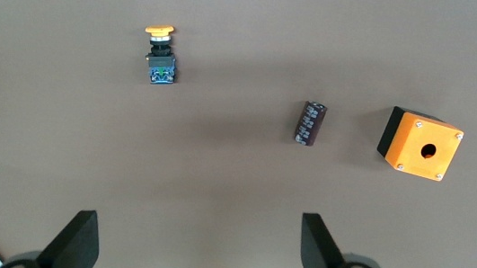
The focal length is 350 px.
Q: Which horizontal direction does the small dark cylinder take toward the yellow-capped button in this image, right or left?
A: left
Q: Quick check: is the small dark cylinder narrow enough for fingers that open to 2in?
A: yes
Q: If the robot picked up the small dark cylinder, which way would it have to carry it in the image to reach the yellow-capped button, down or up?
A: up
